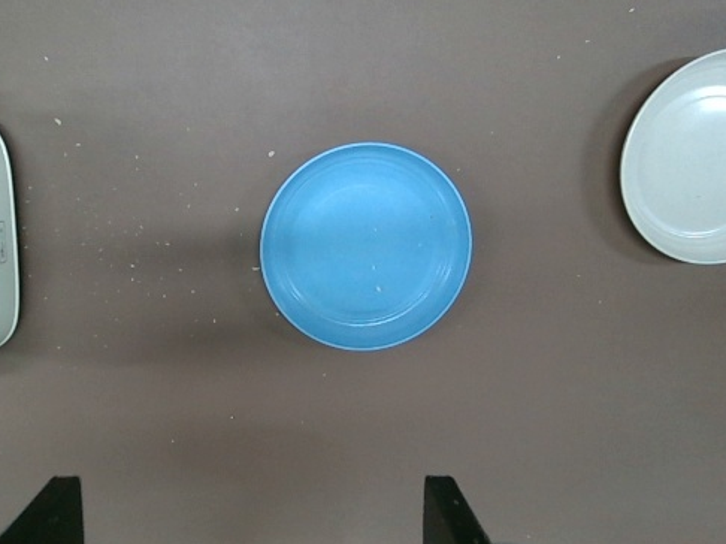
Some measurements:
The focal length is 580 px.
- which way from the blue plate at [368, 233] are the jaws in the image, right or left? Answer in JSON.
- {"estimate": "left"}
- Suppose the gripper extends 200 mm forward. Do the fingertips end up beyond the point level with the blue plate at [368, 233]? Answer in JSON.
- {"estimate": false}
